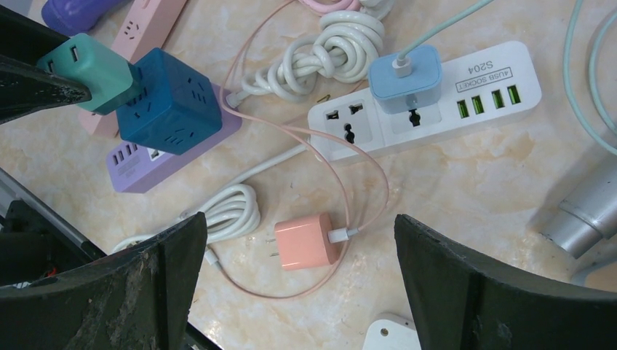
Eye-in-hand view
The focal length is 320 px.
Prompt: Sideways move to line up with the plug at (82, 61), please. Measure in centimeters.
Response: 13.2 cm to the left.

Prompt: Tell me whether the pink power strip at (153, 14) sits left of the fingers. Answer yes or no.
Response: Yes.

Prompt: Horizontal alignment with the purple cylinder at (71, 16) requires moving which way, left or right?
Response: Left.

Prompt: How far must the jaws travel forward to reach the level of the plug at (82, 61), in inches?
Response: 3.7 in.

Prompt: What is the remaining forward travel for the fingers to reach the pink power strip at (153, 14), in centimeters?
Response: 26.8 cm.

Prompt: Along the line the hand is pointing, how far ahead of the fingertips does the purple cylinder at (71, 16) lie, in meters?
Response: 0.315 m.

